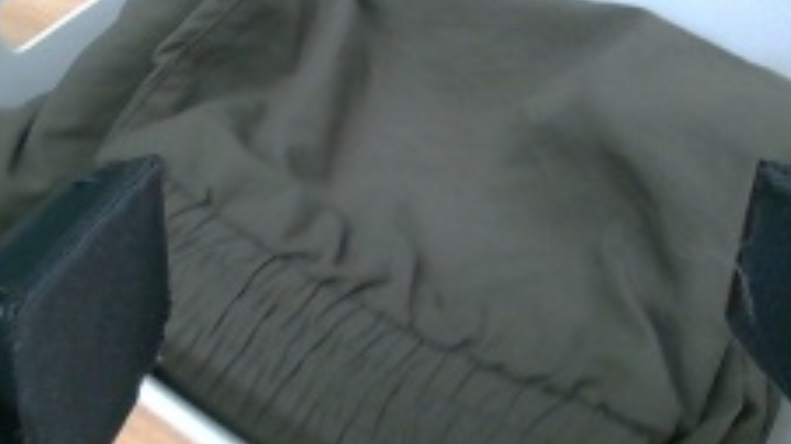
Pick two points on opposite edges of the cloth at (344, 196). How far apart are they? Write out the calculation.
Actual size ≈ 22.8 cm
Opposite edges: (74, 69), (771, 396)
Size in the image = √((771 − 74)² + (396 − 69)²) = 770 px
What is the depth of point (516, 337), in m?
0.20
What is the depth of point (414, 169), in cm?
26.9
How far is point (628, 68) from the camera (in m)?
0.23
